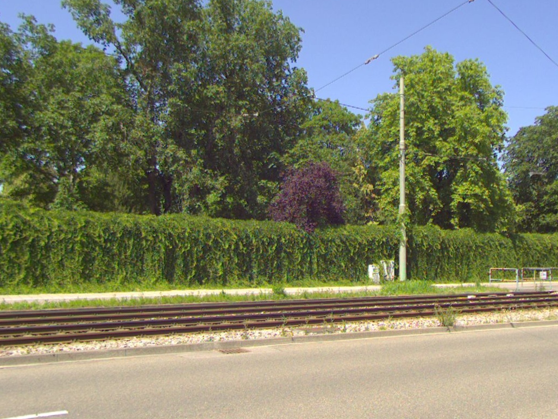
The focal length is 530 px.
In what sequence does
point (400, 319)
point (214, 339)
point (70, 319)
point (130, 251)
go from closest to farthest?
1. point (214, 339)
2. point (400, 319)
3. point (70, 319)
4. point (130, 251)

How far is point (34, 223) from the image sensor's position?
62.5 feet

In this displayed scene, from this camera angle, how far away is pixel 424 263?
1169 inches

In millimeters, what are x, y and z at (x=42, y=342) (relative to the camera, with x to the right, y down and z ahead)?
(-4124, 2216, 9200)

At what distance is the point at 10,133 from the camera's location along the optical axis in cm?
2693

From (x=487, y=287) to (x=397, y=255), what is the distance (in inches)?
204

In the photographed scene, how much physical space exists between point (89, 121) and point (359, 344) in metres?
20.8

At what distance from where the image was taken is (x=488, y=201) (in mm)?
32844

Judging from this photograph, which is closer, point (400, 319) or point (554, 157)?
point (400, 319)

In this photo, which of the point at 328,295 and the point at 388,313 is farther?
the point at 328,295

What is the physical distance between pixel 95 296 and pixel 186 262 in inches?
268

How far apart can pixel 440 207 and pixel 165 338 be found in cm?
3135

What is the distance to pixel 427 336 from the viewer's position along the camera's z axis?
9899 mm

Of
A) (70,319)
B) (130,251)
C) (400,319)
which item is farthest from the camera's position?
(130,251)

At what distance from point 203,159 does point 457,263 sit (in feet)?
52.5

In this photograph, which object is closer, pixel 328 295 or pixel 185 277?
pixel 328 295

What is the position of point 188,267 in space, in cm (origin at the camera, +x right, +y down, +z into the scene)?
(-375, 232, 2216)

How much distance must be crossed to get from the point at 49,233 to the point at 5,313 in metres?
6.62

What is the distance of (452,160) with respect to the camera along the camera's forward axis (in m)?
37.1

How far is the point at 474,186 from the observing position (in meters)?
31.6

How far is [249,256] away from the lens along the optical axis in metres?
23.7

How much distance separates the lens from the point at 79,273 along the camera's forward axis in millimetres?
19645

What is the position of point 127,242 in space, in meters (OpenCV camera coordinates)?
(-5.87, 1.24, 20.77)
